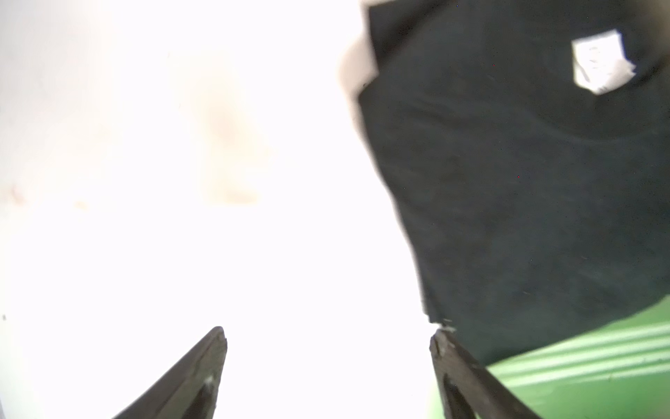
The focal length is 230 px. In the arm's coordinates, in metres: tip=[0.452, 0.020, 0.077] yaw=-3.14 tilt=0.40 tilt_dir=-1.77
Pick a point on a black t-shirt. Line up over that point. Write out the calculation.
Black t-shirt: at (524, 168)
Going straight down, the gripper lands at: (323, 277)
Gap right in the image ≈ 0.130 m
Gap up in the image ≈ 0.069 m
Image right, in the arm's axes = (cos(yaw), sin(yaw)) = (cos(-3.14), sin(-3.14)) = (-1.000, -0.002)
Image up, in the arm's axes = (-sin(yaw), cos(yaw)) = (0.002, -1.000)
Move = gap right · image right + gap up · image up = 0.130 · (-1.000, -0.002) + 0.069 · (0.002, -1.000) = (-0.130, -0.069) m
New position = tip + move = (0.452, 0.020) + (-0.130, -0.069) = (0.322, -0.049) m
Distance to move = √((-0.130)² + (-0.069)²) = 0.147 m
Lined up before the move (within 0.02 m)? 0.147 ≥ 0.02, so no
